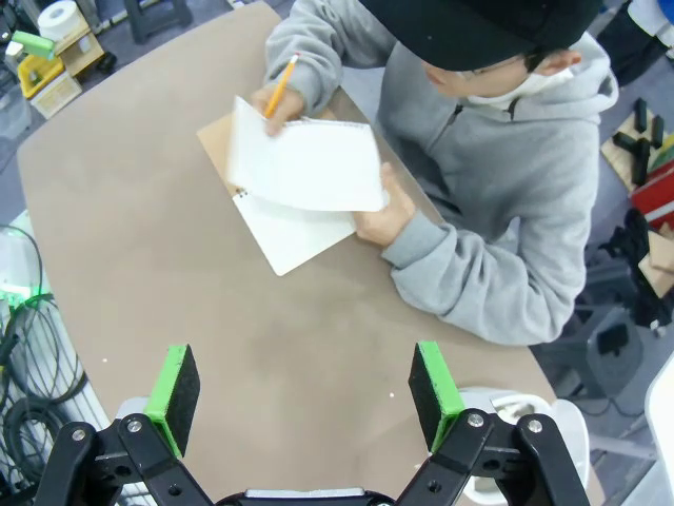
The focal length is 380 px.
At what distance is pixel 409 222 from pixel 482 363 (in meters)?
0.241

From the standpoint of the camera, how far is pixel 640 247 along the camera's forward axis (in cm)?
105.4

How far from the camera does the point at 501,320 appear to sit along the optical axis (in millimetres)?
477

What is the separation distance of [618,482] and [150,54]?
2.422 meters

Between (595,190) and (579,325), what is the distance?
94.8 cm

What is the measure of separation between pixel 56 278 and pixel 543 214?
29.42 inches

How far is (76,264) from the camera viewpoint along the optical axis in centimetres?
51.8

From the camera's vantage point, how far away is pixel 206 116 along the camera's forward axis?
1.923 ft

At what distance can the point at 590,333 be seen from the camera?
1.058 metres

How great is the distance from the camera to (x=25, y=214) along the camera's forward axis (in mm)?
672

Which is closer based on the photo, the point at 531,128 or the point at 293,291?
the point at 531,128

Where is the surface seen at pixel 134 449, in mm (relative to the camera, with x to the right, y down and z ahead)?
(-54, 50, 83)

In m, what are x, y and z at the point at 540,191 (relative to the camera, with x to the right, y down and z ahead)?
(0.274, -0.093, 0.461)

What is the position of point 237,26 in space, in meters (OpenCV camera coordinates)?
(-0.196, -0.457, 0.637)

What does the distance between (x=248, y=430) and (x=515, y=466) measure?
18.31 inches

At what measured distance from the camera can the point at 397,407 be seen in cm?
50.4

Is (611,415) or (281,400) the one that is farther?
(611,415)

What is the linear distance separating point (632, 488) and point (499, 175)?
1875 mm

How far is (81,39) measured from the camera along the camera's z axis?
135.2cm

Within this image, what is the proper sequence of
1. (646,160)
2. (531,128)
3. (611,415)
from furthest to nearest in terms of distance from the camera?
(646,160) > (611,415) > (531,128)

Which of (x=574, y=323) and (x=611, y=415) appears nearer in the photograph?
(x=574, y=323)

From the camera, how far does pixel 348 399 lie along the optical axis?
0.503 meters

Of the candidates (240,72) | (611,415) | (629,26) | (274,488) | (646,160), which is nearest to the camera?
(274,488)
